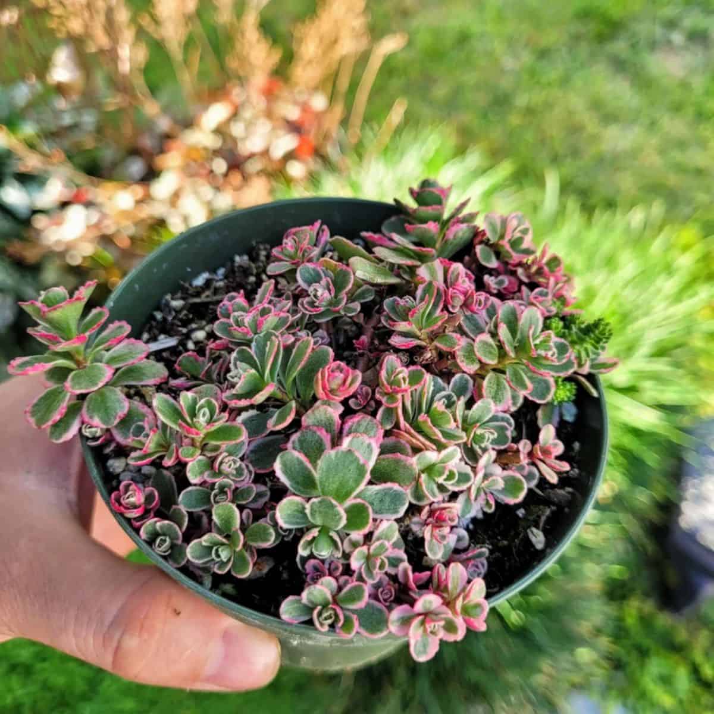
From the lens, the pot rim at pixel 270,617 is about 195 millimeters away.
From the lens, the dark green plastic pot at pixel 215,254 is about 247 millimeters away.
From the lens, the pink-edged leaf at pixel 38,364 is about 197 millimeters away.
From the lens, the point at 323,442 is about 190 millimeters away.
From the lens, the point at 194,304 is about 241 millimeters away.
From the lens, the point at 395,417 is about 199 millimeters away.
